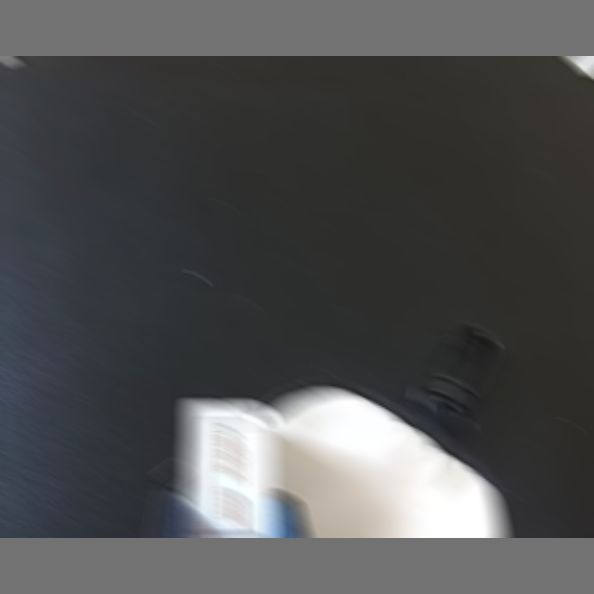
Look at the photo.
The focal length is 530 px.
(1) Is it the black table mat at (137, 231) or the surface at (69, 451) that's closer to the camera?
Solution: the surface at (69, 451)
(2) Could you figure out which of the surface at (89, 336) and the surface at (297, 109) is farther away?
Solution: the surface at (297, 109)
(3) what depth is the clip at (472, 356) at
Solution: approximately 17.2cm
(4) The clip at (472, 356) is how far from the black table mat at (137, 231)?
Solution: approximately 12.2cm
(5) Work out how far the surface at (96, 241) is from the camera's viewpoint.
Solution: approximately 17.7cm
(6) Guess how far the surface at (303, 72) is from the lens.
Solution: approximately 24.9cm
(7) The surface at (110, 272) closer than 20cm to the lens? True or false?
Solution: true
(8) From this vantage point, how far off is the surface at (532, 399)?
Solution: approximately 16.8cm
